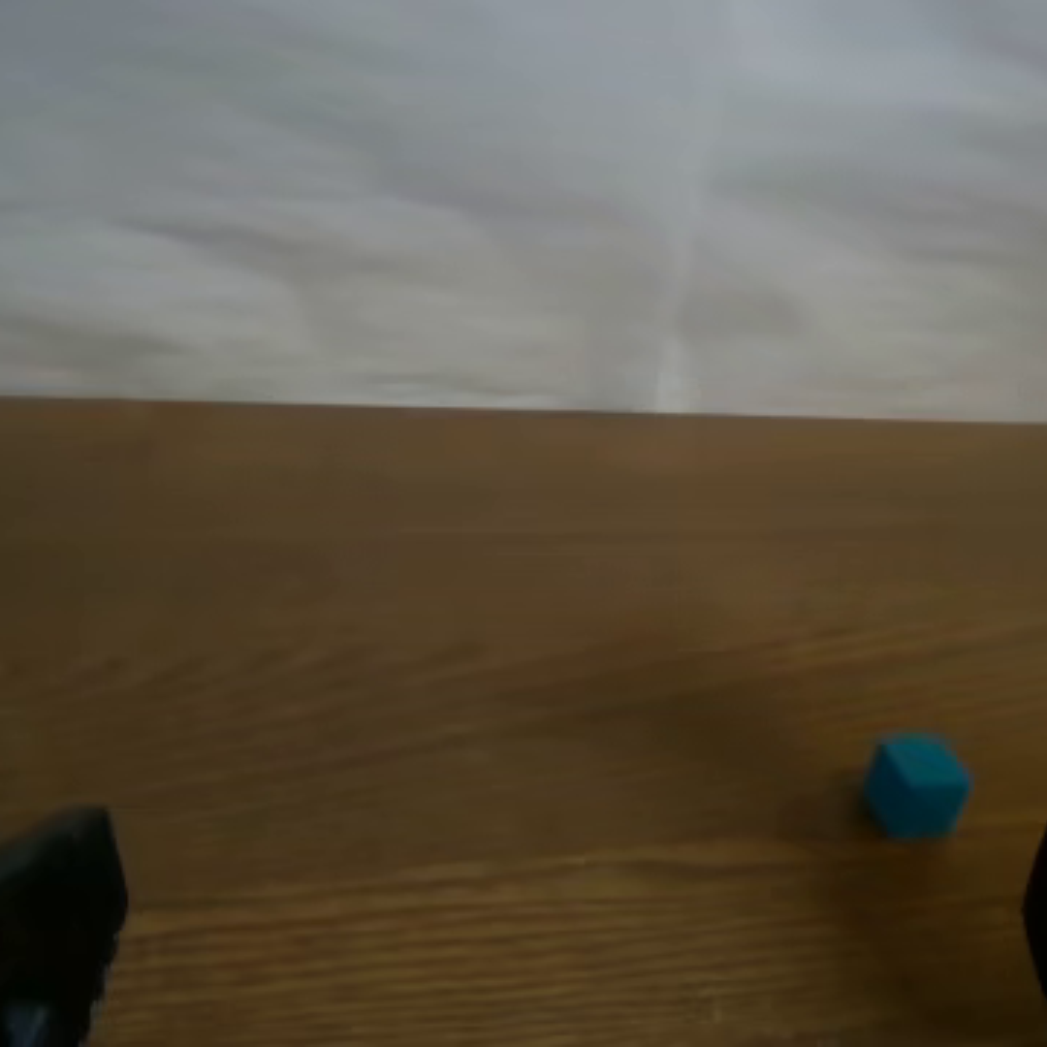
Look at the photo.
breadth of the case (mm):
not in frame
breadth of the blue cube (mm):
38
